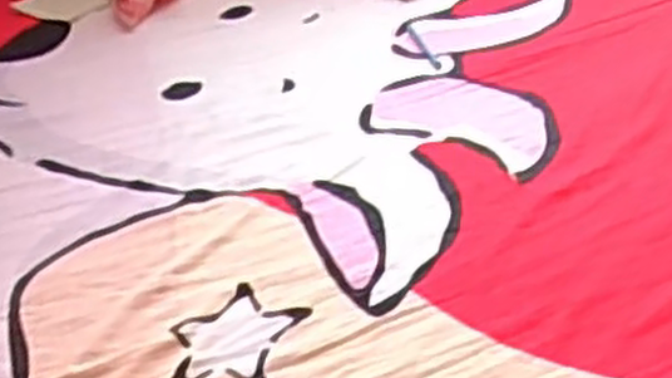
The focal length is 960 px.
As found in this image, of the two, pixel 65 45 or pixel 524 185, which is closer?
pixel 524 185

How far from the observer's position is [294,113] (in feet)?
3.738

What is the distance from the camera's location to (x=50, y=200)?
1072 millimetres

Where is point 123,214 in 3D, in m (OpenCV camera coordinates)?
(-0.217, 0.026, 1.033)

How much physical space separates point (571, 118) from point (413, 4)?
38.6cm

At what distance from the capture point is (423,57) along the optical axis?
120.0 cm

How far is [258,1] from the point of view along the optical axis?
4.617 feet

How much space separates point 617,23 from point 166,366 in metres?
0.690

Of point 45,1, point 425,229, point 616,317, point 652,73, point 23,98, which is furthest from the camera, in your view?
point 45,1

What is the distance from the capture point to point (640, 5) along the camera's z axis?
1.194m

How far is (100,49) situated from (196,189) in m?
0.391

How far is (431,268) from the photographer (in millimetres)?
880

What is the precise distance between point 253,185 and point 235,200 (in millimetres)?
30

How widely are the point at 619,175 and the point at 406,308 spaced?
25.9 cm

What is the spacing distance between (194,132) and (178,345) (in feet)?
1.147

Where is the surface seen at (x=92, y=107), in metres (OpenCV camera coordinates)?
(-0.296, -0.101, 1.233)

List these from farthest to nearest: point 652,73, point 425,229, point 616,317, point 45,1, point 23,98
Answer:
point 45,1
point 23,98
point 652,73
point 425,229
point 616,317

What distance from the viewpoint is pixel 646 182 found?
2.985 ft

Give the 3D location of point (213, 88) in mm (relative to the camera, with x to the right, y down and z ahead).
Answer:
(-149, -125, 1224)

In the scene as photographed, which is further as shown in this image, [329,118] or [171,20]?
[171,20]

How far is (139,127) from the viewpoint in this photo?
1172 millimetres

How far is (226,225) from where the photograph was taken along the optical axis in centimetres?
98.5

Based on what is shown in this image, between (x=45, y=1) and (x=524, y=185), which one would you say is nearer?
(x=524, y=185)
